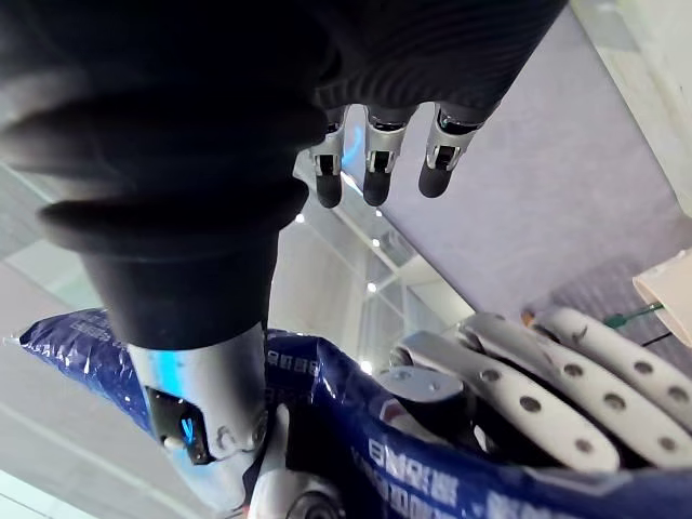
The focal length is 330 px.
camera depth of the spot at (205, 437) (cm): 7.3
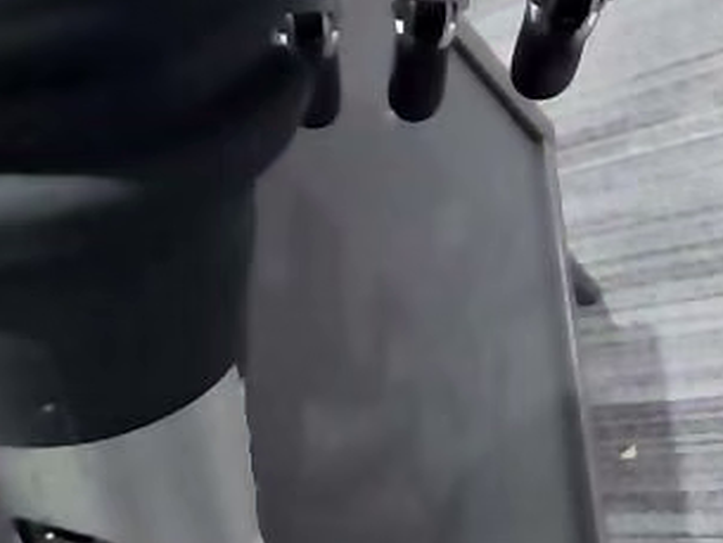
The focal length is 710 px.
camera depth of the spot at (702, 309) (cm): 62.6
